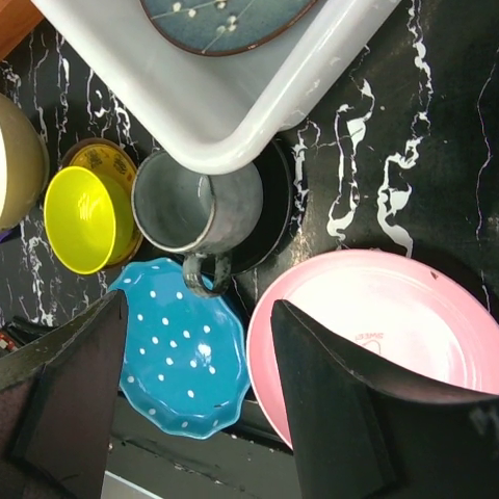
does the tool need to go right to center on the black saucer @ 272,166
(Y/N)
Y
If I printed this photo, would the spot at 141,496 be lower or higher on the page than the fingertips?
lower
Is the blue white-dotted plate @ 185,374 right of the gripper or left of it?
left
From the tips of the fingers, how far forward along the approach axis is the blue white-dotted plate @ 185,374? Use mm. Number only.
102
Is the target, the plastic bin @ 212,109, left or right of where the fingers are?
right
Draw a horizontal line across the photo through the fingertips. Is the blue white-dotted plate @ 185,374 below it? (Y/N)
Y
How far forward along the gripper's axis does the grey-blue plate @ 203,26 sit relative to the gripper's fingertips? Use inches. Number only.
12
